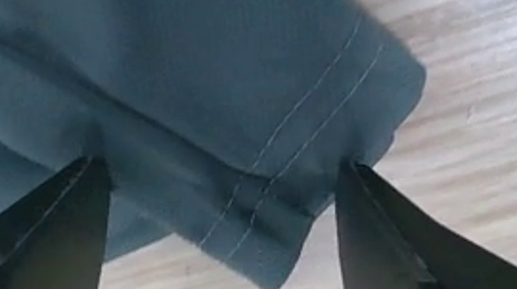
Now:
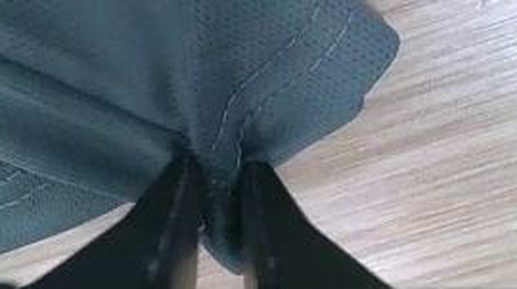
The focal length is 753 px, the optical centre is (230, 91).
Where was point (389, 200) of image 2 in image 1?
hidden
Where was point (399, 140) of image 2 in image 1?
[498, 209]
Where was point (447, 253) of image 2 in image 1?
out of view
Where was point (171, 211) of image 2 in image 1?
on the gripper
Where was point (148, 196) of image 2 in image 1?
on the gripper
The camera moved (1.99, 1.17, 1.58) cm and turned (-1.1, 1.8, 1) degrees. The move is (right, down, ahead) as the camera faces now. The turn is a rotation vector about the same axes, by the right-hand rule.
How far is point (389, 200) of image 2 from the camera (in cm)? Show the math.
In image 1: hidden, so can't triangulate
Depth ≈ 15.4 cm
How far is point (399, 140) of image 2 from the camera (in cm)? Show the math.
In image 1: (498, 209)
Lens distortion: small
Without the rotation = (498, 209) rotated by (1.1, -1.8, -1) degrees = (473, 189)
Shift in x = 473 - 399 = 74 px
Pixels from centre = 473 - 230 = 243 px
Depth = (focal length × move right - pixels from centre × move ahead) / shift = (753 × 1.99 - 243 × 1.58) / 74 = (1498.47 - 383.94) / 74 = 1114.53 / 74 = 15.1 cm
